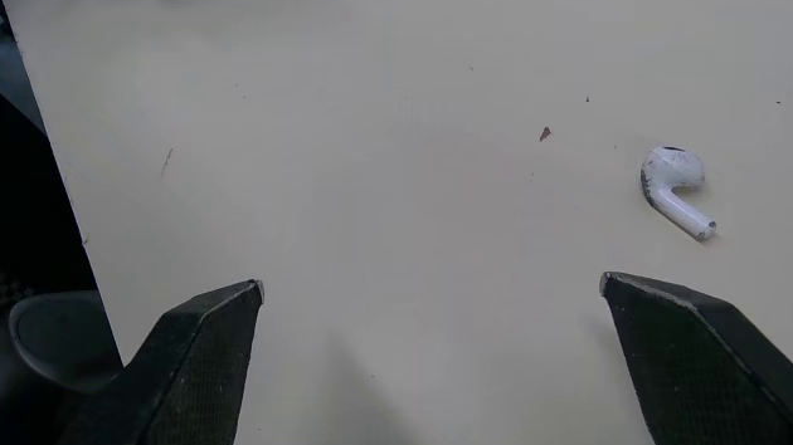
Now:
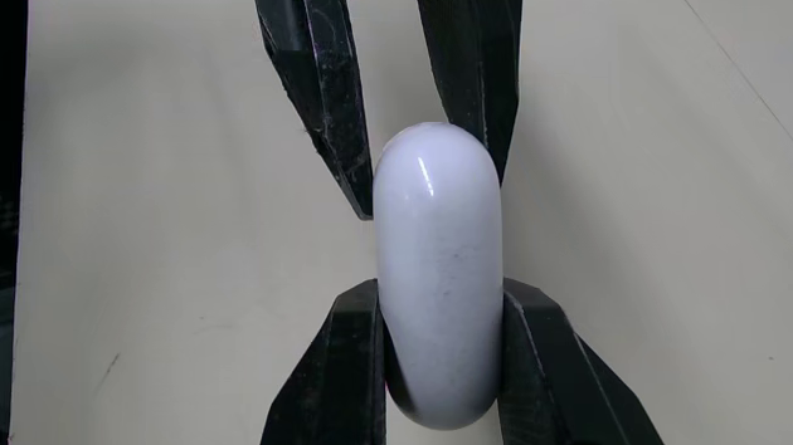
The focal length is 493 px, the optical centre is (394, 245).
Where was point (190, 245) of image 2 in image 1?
[204, 50]
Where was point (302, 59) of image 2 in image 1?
moved
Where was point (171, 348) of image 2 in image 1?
[213, 116]
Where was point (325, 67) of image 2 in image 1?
moved
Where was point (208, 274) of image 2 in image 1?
[229, 59]
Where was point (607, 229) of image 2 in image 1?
out of view
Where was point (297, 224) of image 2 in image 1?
out of view
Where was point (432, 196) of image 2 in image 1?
out of view
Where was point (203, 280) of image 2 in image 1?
[226, 64]
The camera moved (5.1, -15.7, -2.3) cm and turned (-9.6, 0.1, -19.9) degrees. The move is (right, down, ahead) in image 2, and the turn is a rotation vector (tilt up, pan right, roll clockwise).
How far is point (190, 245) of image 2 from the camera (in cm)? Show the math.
In image 1: (204, 50)
Lens distortion: small
Corrected for the turn = (204, 50) rotated by (9.6, -0.1, 19.9) degrees = (285, -113)
Parallax in y = -113 - 245 = -358 px
Pixels from centre = -113 - 245 = -358 px
Depth = (focal length * move down - pixels from centre * move ahead) / parallax = (493 * (-15.7) - (-358) * (-2.3)) / (-358) = (-7740.1 - 823.4) / (-358) = -8563.5 / (-358) = 23.9 cm
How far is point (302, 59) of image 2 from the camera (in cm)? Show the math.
In image 1: it moved, so can't triangulate
Estimated depth: about 8.3 cm
